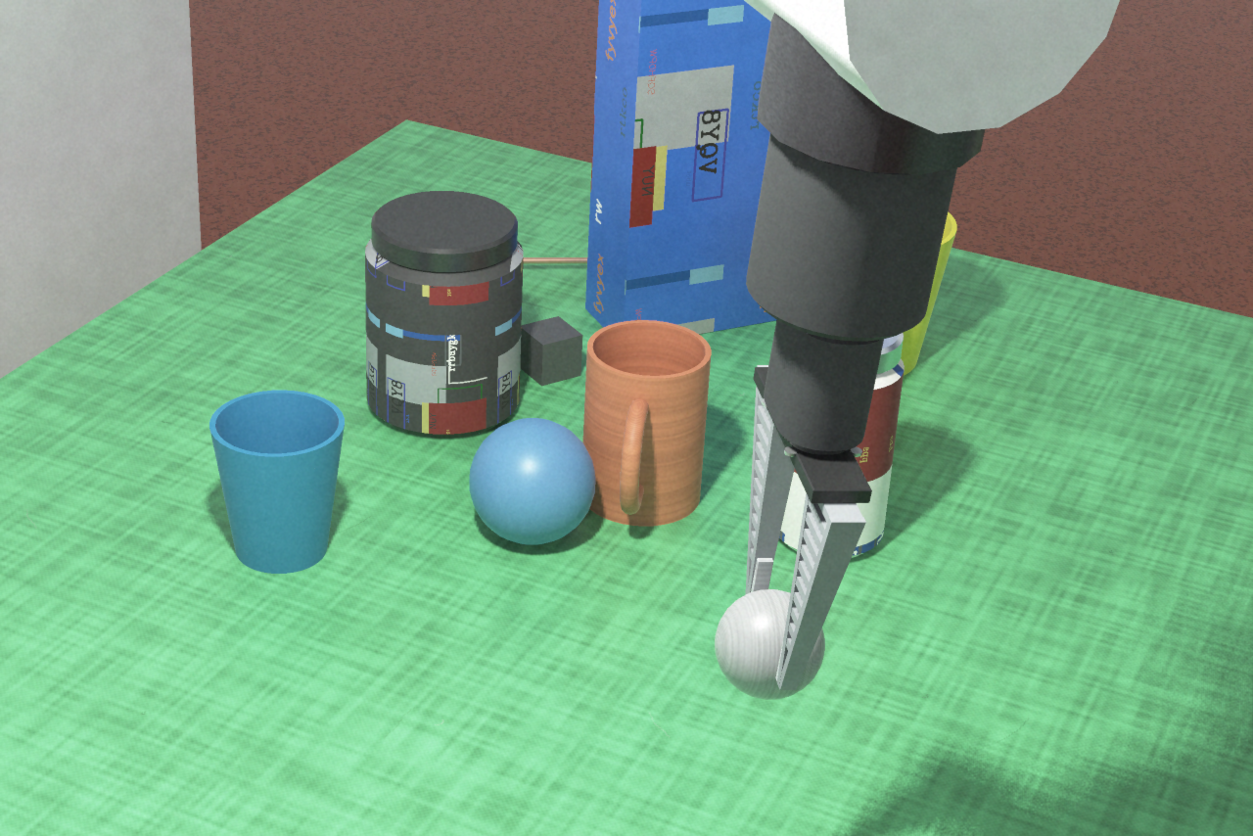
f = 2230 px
Of the jar located at [443, 313] and the ball located at [760, 644], which has the smaller depth? Reply in plain English.
The nearer one is the ball.

The spot at pixel [996, 206] is how far from the camera in inches? Reply in plain English.
It's about 151.9 inches away.

What is the distance between the camera and the spot at pixel [579, 373] in inches? Reply in plain English.
Approximately 52.9 inches.

